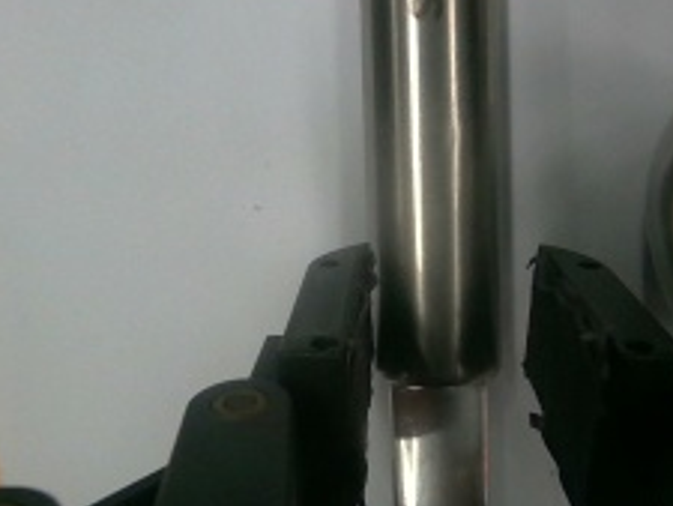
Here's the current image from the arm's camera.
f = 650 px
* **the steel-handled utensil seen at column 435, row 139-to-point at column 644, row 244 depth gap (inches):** 1.5
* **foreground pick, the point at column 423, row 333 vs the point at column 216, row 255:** point at column 423, row 333
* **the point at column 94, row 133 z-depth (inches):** 5.0
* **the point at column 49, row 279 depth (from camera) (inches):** 5.3
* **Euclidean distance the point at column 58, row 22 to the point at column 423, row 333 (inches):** 3.6
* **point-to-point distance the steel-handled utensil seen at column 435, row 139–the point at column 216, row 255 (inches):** 2.4
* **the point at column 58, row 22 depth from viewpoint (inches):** 4.9
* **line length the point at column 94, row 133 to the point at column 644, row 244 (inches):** 4.2
